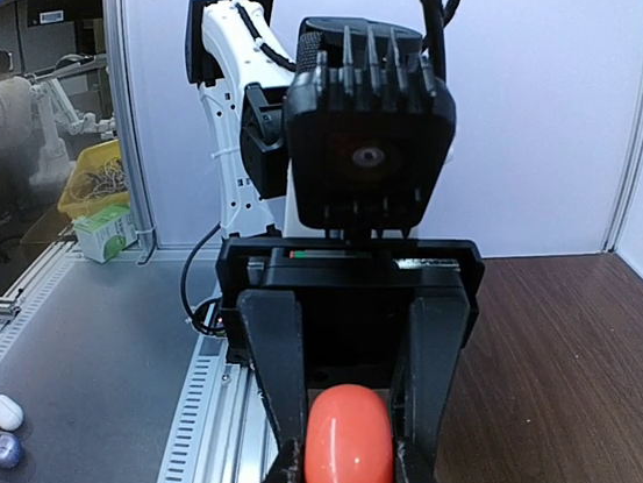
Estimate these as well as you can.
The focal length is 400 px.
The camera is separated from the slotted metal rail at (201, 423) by 407 mm.
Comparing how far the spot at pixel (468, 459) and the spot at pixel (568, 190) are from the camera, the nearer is the spot at pixel (468, 459).
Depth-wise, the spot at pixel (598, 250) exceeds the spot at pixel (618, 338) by 284 mm.
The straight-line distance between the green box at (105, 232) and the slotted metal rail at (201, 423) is 467 mm.
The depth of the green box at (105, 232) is 699 mm.
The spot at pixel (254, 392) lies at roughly 449 mm from the camera.
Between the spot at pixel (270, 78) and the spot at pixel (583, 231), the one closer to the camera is the spot at pixel (270, 78).
